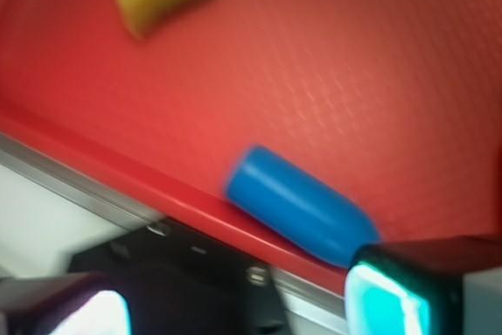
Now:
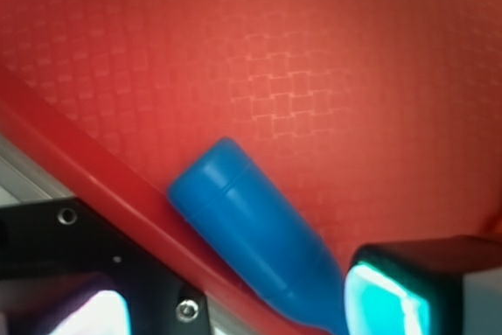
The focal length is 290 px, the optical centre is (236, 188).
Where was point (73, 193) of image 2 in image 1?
[162, 213]
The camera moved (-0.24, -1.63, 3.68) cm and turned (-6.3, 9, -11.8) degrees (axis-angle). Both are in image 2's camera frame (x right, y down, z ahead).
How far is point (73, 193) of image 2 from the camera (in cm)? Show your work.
Same point in image 1: (162, 213)
Lens distortion: small
Without the rotation = (162, 213) rotated by (6.3, -9, 11.8) degrees = (111, 160)
Disparity in x = 111 - 73 = 38 px
Pixels from centre = 111 - 236 = -125 px
Depth = (focal length * move right - pixels from centre * move ahead) / disparity = (290 * (-0.24) - (-125) * 3.68) / 38 = (-69.6 - (-460)) / 38 = 390.4 / 38 = 10.3 cm
